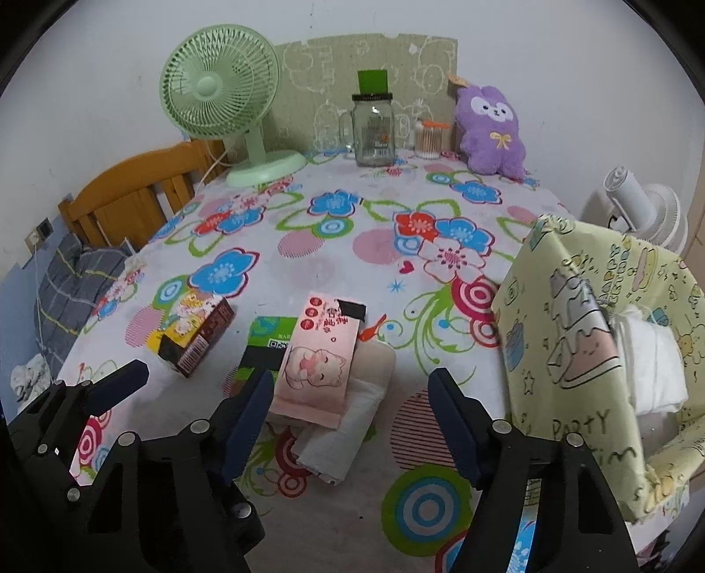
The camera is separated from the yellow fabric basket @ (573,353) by 8.2 centimetres.
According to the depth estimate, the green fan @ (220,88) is 27.5 centimetres from the camera.
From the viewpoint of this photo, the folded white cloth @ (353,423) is 13.8 centimetres away.
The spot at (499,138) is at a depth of 36.7 centimetres.
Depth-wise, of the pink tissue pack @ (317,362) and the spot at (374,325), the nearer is the pink tissue pack @ (317,362).
